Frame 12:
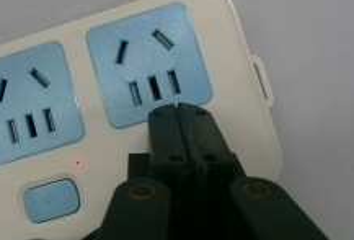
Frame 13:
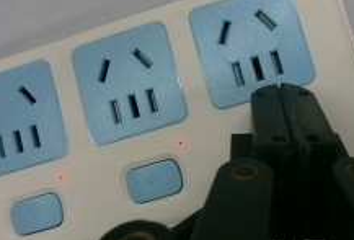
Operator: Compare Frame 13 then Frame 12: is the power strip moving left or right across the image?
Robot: Left.
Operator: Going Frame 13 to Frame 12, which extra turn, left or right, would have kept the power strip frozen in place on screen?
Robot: Left.
